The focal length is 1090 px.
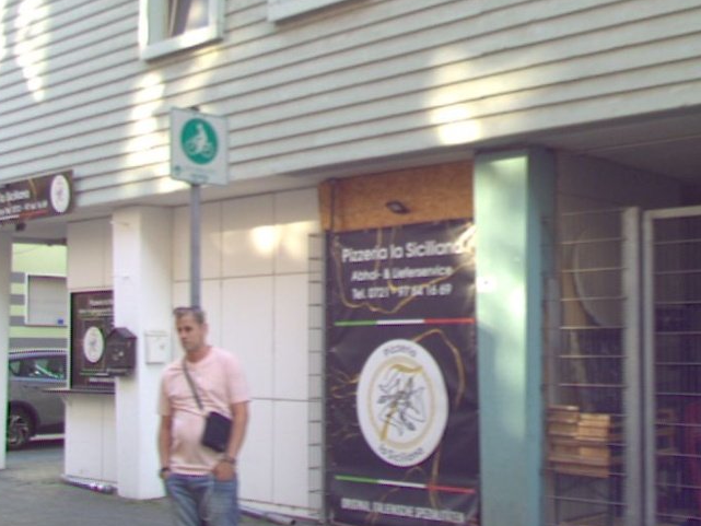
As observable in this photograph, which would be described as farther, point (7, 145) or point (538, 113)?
point (7, 145)

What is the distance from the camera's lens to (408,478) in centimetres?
866

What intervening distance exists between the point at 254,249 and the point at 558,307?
3.58 meters

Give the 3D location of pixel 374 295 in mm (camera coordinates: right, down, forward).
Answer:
(212, 263, 9007)

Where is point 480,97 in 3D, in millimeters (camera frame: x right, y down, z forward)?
(951, -1148, 7868)

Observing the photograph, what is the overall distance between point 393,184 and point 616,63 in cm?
257

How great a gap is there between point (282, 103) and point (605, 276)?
3114 millimetres

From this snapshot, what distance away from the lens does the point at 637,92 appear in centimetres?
700

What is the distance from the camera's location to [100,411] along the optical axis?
40.0ft

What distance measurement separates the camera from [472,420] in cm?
823

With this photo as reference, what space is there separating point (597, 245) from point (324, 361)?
261cm

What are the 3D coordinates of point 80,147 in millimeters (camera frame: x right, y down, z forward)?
(-2788, -1169, 11589)

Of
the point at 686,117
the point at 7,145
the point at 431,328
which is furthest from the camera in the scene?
the point at 7,145

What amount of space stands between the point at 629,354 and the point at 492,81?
2.12 metres

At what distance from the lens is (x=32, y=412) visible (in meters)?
16.8

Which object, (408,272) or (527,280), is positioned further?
(408,272)

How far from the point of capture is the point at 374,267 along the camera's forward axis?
29.6 feet

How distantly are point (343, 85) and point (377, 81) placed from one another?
359mm

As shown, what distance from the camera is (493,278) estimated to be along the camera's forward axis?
8049mm

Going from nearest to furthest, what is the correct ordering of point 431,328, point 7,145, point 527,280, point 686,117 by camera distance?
1. point 686,117
2. point 527,280
3. point 431,328
4. point 7,145

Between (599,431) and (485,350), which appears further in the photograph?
(485,350)

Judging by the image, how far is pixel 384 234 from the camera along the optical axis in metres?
8.96

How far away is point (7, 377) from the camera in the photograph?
1381 centimetres
